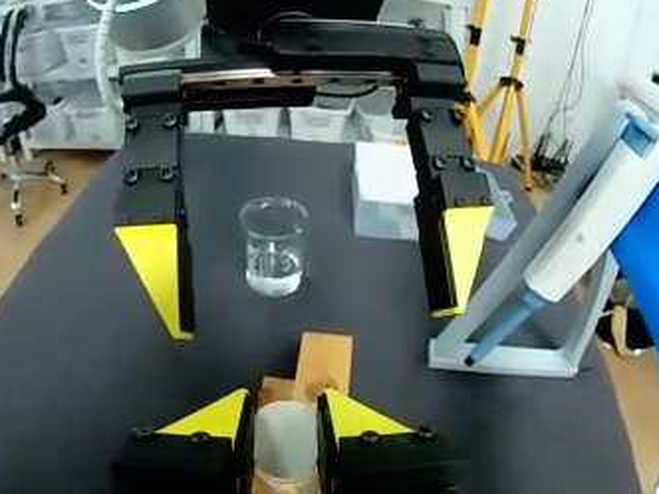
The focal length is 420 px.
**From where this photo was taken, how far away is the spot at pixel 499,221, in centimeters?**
50.3cm.

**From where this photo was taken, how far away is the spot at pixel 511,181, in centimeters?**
65.8cm.

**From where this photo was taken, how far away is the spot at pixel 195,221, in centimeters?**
50.9cm.

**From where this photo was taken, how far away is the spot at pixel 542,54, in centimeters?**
198.7cm.

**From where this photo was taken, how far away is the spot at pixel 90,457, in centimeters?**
26.9cm.

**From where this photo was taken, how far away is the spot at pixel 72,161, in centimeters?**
200.5cm.

